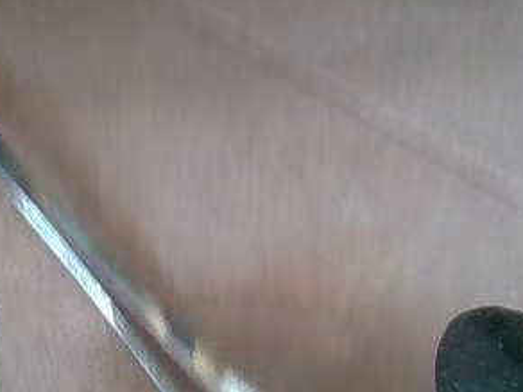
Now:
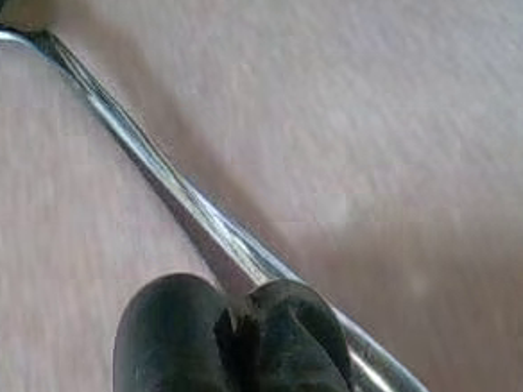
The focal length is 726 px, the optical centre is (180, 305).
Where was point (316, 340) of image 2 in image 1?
on the gripper
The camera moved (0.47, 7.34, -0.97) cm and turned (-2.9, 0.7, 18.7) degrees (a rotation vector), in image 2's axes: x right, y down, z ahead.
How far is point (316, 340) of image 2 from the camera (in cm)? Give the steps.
Same point in image 1: it moves with the camera, so can't triangulate
Depth ≈ 8.6 cm
